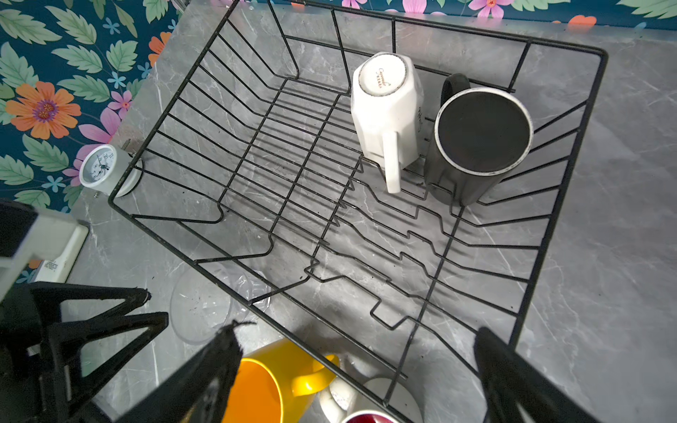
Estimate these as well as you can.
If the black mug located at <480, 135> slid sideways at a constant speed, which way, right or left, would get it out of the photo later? Left.
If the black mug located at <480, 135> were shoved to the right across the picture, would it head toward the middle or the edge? The edge.
